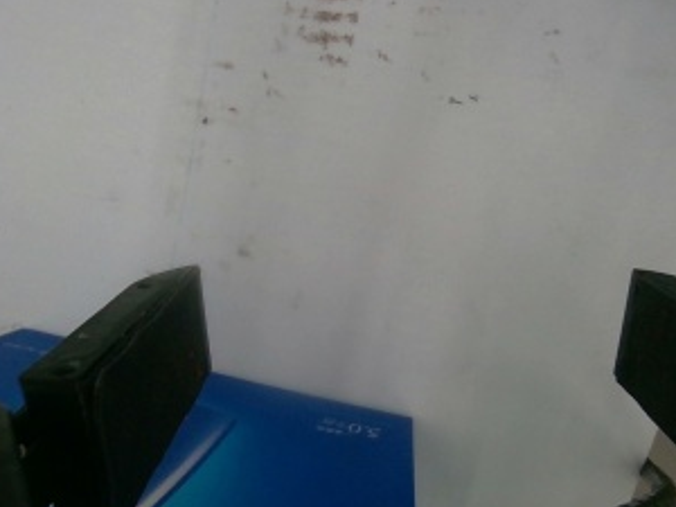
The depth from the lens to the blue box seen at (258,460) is 22.1 cm.
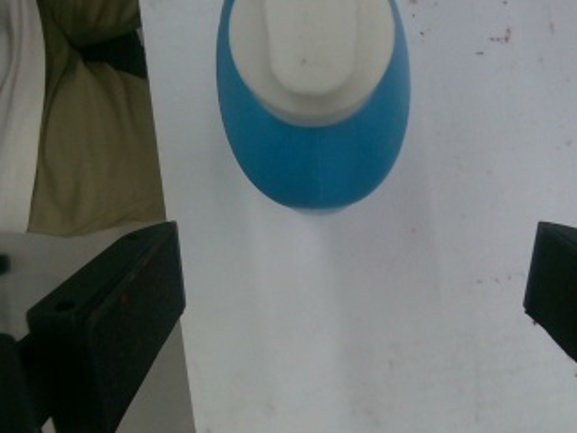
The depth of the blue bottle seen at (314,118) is 7.9 cm.
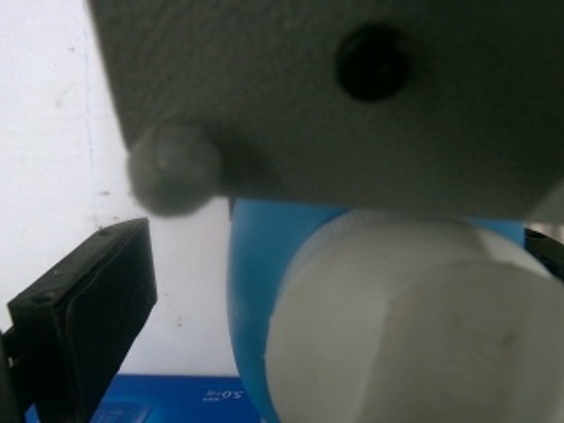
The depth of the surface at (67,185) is 33.9 cm.
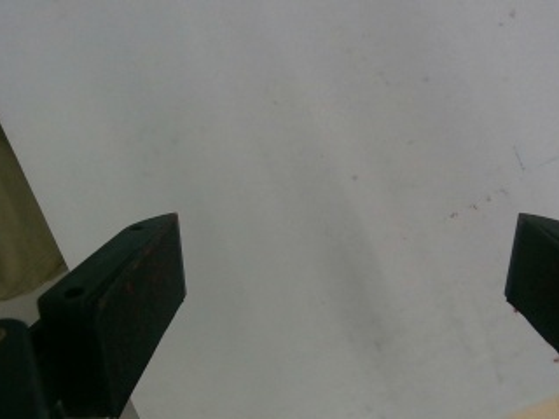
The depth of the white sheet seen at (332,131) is 20.3 cm.
